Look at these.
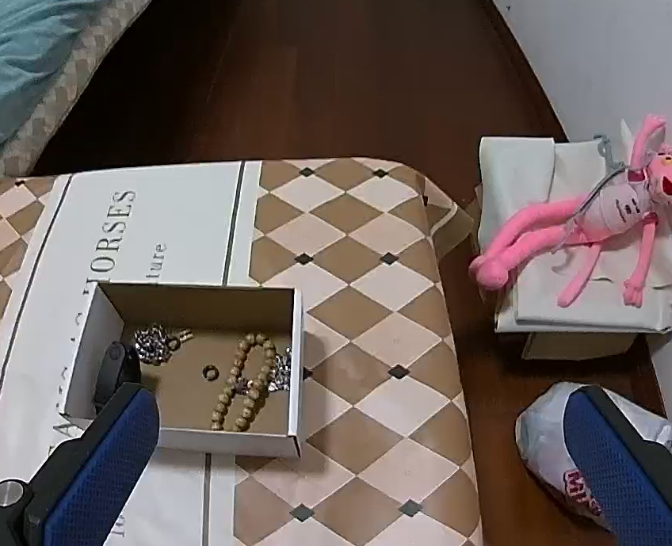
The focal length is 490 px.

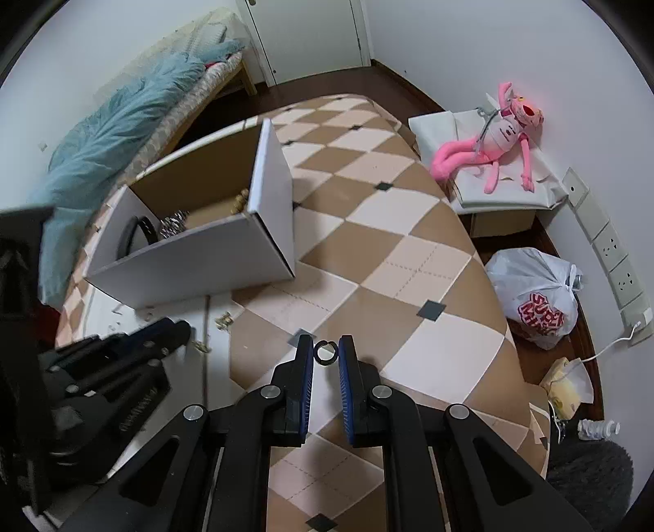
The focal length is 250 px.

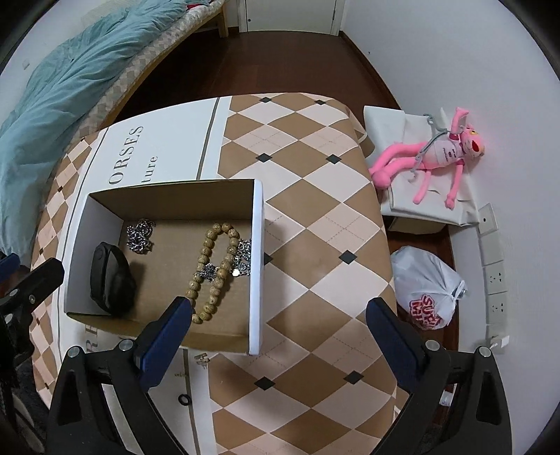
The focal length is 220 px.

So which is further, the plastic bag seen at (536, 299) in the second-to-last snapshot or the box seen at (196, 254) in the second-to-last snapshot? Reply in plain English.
It would be the plastic bag.
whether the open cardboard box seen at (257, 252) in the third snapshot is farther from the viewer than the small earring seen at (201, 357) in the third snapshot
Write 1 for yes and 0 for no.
0
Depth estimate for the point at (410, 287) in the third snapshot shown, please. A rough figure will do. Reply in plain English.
Around 50 centimeters.
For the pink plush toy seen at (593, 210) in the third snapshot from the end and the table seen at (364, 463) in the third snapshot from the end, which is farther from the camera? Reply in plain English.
I'd go with the pink plush toy.
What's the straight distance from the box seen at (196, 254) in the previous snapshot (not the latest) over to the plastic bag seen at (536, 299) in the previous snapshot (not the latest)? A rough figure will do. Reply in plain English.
They're about 56 centimeters apart.
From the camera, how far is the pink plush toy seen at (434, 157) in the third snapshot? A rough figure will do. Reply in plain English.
Around 49 centimeters.
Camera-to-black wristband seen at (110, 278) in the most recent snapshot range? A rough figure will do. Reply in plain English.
It's about 15 centimeters away.
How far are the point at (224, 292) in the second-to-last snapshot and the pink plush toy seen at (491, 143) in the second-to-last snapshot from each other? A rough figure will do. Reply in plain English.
About 71 centimeters apart.
